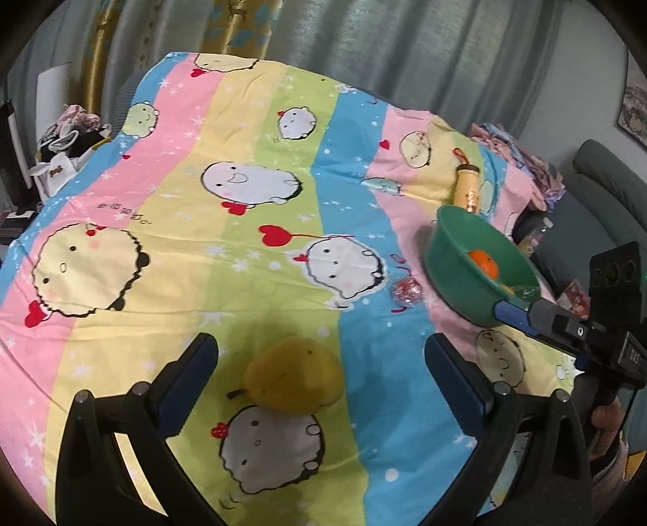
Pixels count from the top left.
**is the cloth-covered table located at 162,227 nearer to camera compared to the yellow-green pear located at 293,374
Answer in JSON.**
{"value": false}

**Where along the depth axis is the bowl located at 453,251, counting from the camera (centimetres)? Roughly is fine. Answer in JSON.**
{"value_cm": 26}

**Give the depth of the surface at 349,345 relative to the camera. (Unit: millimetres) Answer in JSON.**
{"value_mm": 212}

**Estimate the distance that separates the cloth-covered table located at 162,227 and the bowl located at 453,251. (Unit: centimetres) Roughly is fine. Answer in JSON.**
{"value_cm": 34}

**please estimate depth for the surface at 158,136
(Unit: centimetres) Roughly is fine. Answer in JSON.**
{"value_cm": 36}

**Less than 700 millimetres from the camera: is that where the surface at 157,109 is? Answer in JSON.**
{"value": true}

